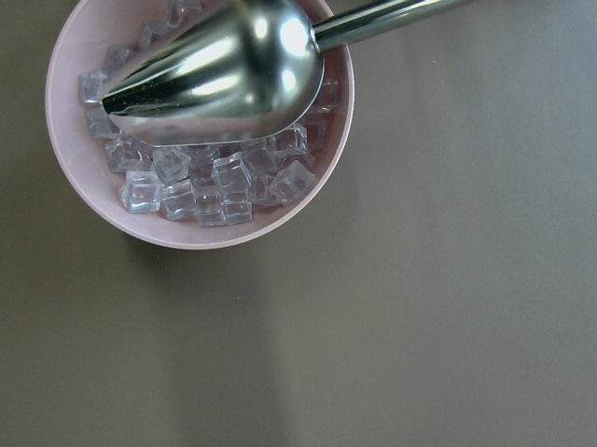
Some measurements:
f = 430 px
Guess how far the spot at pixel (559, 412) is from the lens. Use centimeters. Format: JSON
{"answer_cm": 36.0}
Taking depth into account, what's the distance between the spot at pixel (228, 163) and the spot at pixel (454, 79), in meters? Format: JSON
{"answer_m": 0.210}
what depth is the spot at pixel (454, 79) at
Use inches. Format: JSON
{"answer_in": 14.7}
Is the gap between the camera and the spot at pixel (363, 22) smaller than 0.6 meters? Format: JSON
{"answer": true}
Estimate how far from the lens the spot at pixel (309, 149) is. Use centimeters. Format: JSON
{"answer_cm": 32.9}
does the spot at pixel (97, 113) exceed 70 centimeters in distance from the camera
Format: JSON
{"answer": false}
